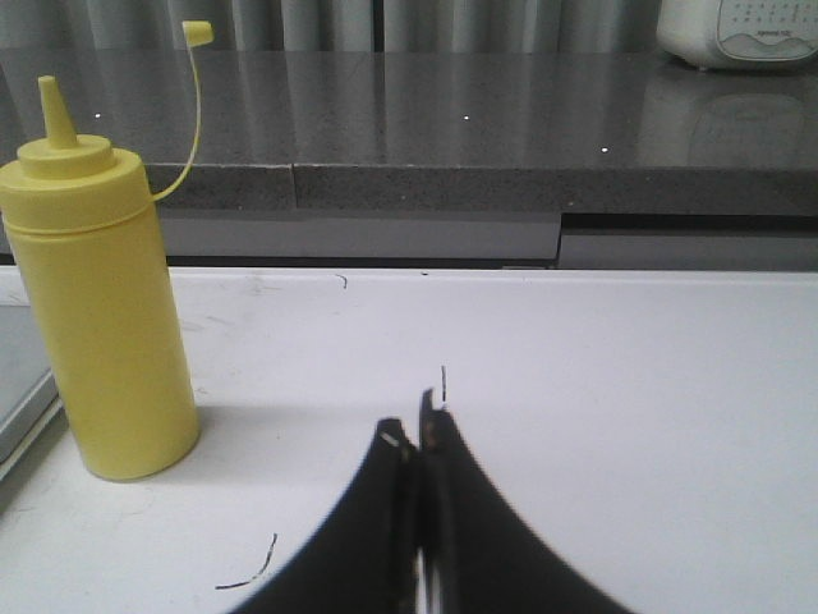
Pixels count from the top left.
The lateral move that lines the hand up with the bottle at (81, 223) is 14.2 cm left.
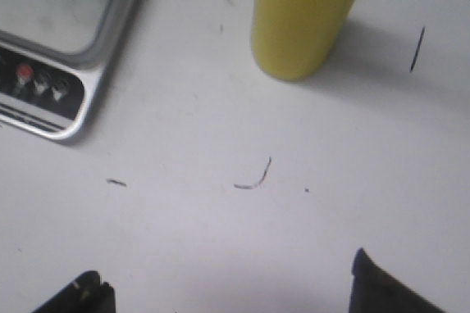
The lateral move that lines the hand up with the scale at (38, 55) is 14.2 cm left.
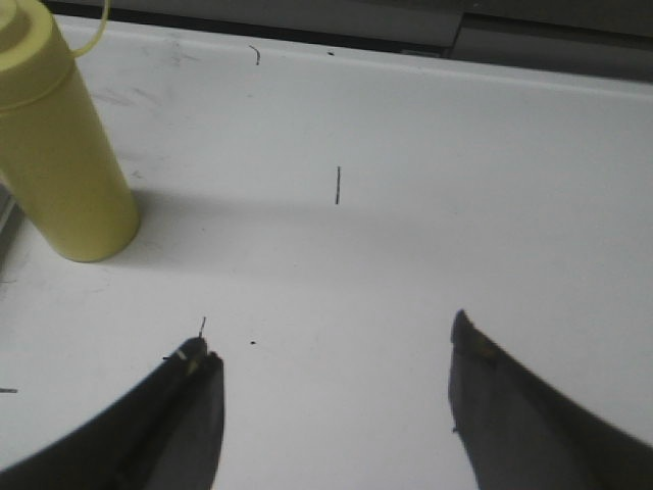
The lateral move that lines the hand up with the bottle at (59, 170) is 14.5 cm left.
